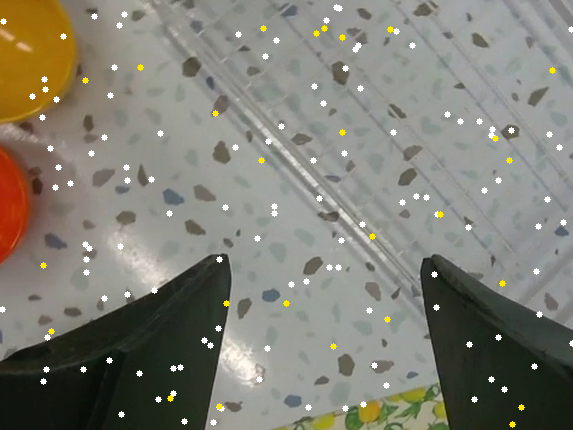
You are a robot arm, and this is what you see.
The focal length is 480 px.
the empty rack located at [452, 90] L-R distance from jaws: Right: 4.6 inches
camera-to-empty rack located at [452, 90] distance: 17.6 inches
